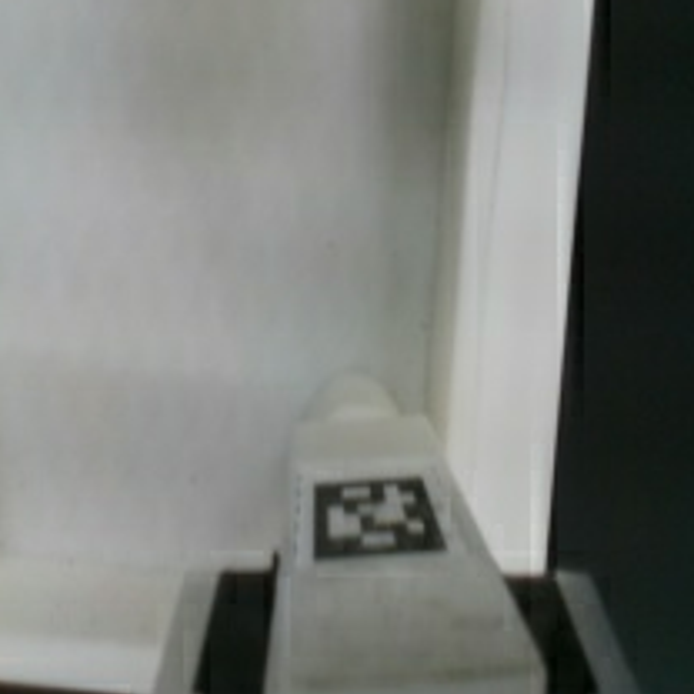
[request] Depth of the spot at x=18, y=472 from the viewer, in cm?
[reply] about 15 cm
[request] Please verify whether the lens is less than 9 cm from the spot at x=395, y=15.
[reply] no
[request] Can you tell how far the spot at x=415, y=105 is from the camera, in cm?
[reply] about 15 cm
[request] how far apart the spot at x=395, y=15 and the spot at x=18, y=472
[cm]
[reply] about 12 cm
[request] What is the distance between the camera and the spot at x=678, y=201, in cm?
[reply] about 16 cm
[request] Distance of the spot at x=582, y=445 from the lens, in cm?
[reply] about 16 cm
